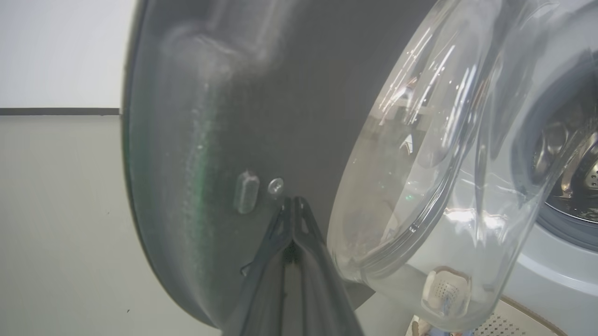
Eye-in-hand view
A string stretched from the surface at <537, 288> to the surface at <531, 315> would measure 0.05 metres.
The range from the camera to the surface at <536, 274> is 0.42 metres.
The surface at <537, 288> is at a depth of 0.42 metres.
In camera coordinates, the surface at <535, 296> has a depth of 0.42 metres.
The surface at <531, 315> has a depth from the camera of 0.42 metres.
The direct distance between the surface at <535, 296> and the surface at <536, 274> works out to 0.04 metres.
